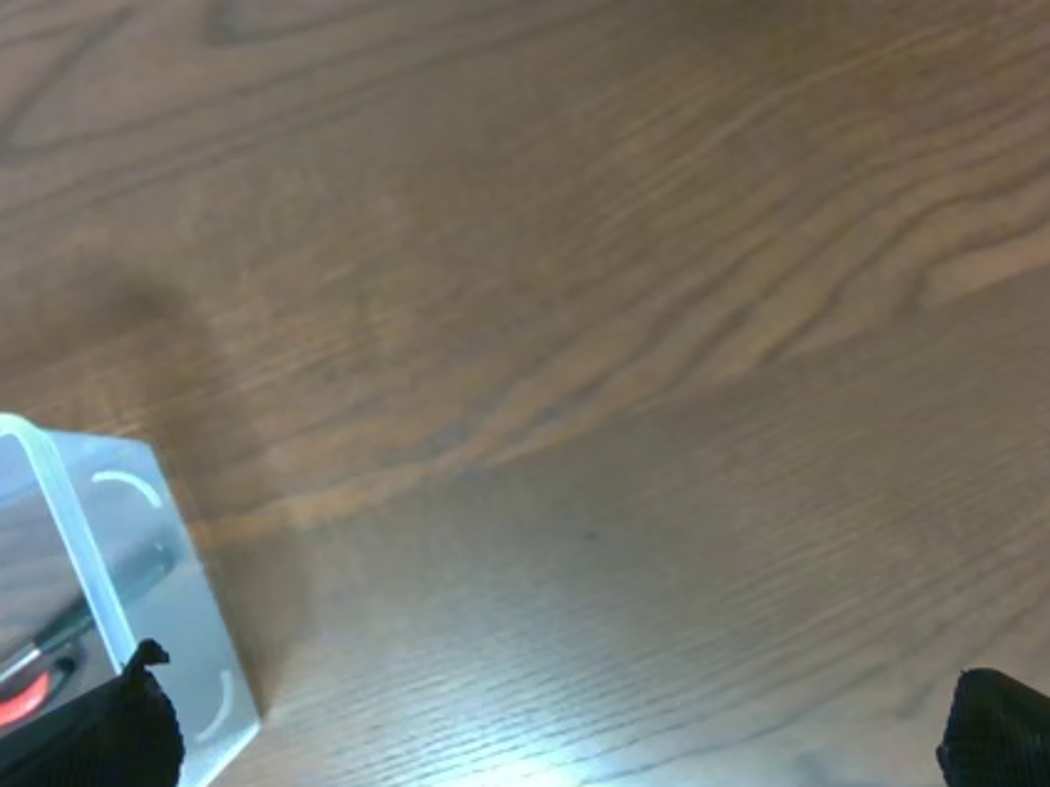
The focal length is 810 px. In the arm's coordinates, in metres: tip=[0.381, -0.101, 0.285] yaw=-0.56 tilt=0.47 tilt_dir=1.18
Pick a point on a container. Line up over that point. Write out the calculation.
Container: pixel (11, 497)
Where the gripper would land: (609, 535)
Gap right in the picture ≈ -0.311 m
Gap up in the picture ≈ 0.015 m
Picture right, in the arm's axes = (cos(yaw), sin(yaw)) = (cos(-0.56), sin(-0.56)) = (0.847, -0.531)
Picture up, in the arm's axes = (-sin(yaw), cos(yaw)) = (0.531, 0.847)
Move = gap right × picture right + gap up × picture up = -0.311 × (0.847, -0.531) + 0.015 × (0.531, 0.847) = (-0.255, 0.178) m
Target = tip + move = (0.381, -0.101) + (-0.255, 0.178) = (0.126, 0.077) m
Length of the move = √((-0.255)² + 0.178²) = 0.311 m
Lined up to begin with (within 0.02 m)? 0.311 ≥ 0.02, so no
